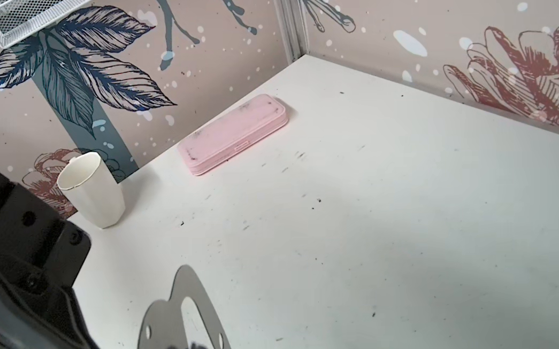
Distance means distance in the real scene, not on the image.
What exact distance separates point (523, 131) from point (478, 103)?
102mm

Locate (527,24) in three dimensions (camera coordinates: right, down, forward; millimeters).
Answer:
(298, -179, 544)

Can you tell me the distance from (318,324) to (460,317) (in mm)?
133

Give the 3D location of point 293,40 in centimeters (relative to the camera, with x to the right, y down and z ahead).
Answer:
(2.5, -29.3, 87.1)

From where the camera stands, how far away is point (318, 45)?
85.2 cm

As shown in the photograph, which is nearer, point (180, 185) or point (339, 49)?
point (180, 185)

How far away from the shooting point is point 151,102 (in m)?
0.727

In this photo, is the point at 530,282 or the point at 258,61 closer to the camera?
the point at 530,282

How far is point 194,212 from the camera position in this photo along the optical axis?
1.905 ft

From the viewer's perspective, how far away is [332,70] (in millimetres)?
773

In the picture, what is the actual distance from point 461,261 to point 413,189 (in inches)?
4.18

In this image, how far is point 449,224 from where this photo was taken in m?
0.486

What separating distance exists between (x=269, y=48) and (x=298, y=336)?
625mm

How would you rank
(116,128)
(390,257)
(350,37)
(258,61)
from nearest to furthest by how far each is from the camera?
(390,257)
(116,128)
(350,37)
(258,61)

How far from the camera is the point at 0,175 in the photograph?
0.446 feet

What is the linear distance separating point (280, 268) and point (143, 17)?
49.9 centimetres

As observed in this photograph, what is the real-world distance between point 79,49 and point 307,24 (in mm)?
497

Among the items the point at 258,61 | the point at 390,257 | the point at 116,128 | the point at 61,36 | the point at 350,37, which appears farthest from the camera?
the point at 258,61

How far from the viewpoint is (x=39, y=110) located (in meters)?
0.590

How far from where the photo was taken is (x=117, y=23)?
62.0cm

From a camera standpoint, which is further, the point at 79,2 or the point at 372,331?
the point at 79,2

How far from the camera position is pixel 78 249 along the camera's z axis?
0.530ft

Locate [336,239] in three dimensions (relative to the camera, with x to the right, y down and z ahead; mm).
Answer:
(65, 76, 498)
